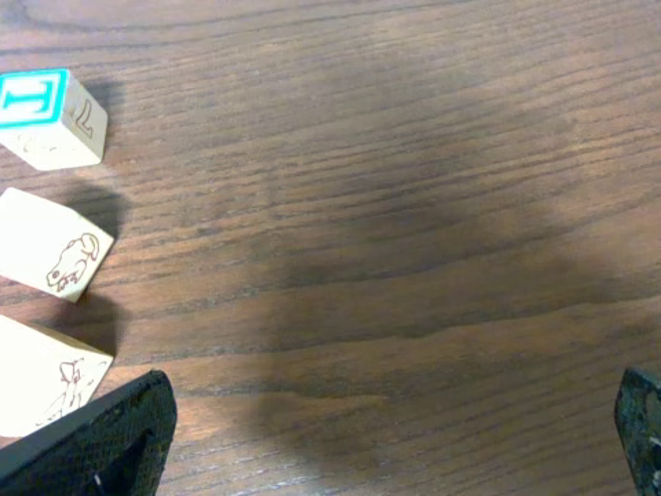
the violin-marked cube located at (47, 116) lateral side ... left
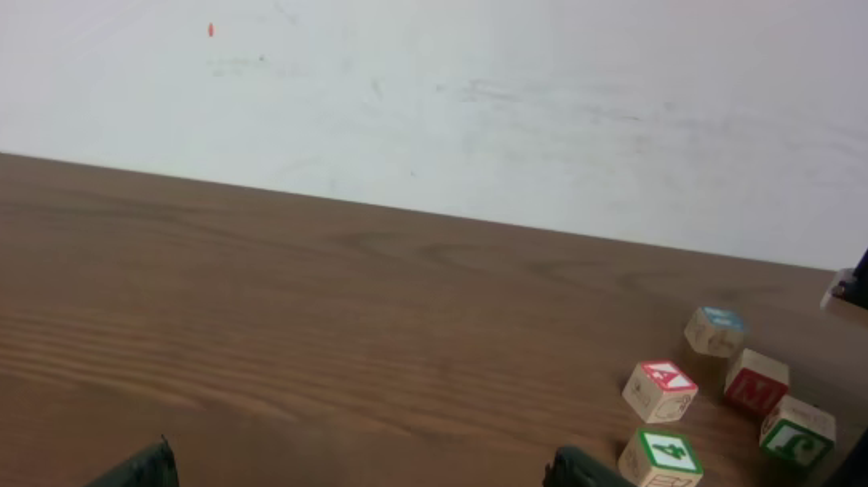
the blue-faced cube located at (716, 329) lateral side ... right
